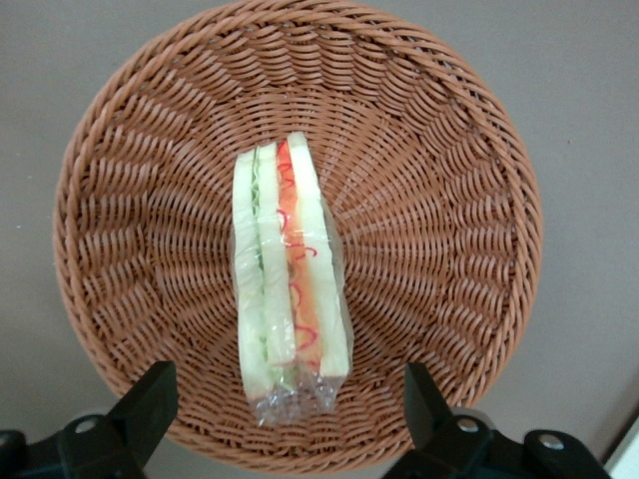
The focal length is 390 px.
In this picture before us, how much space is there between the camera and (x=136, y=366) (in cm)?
25.7

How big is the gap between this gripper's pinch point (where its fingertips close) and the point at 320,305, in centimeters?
2.9

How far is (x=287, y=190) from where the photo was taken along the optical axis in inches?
7.34

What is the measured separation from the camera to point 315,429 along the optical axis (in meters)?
0.272

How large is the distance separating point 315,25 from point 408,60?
2.19 inches

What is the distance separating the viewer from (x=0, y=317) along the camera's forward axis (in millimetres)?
300

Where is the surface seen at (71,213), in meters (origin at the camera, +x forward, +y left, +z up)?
(0.229, 0.149, 0.019)

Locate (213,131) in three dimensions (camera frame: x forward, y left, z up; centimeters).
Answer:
(26.1, 7.4, 7.7)

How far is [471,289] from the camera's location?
25.9 centimetres

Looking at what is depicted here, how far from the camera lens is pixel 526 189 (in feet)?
0.725

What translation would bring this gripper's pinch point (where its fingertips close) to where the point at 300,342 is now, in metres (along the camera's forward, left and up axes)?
(0.002, -0.003, 0.011)

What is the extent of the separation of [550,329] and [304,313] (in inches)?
8.97

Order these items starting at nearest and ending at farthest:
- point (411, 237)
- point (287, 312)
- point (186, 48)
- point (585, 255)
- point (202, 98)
point (287, 312), point (186, 48), point (202, 98), point (411, 237), point (585, 255)

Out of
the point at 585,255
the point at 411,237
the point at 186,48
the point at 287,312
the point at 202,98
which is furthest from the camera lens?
the point at 585,255

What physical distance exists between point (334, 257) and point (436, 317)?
0.131 metres

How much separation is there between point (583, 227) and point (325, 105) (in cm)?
20.8

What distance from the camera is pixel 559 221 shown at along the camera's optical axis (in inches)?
11.13

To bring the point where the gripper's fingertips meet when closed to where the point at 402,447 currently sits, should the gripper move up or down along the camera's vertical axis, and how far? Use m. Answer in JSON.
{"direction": "down", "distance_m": 0.080}

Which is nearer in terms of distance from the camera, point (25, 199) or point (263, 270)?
point (263, 270)

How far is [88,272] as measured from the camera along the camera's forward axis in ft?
0.802

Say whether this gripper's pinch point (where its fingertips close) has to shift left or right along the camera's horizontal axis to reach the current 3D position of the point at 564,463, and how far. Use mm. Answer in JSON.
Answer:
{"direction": "right", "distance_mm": 68}

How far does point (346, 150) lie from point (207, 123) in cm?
9.5

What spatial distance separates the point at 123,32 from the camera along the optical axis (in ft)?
0.866

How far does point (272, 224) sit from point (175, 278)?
0.133 metres

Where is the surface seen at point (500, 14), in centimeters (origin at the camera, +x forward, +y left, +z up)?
(26.0, -12.0, 15.6)

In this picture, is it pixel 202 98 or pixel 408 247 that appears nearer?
pixel 202 98
